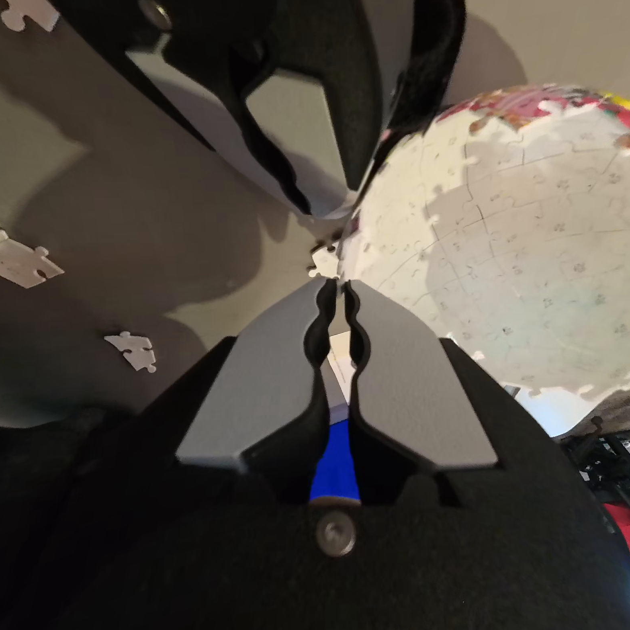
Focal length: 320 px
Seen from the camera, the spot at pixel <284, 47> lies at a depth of 2.5 inches.
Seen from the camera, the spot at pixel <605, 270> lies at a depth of 5.4 inches.
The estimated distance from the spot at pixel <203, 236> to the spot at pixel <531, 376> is 7.6 inches.
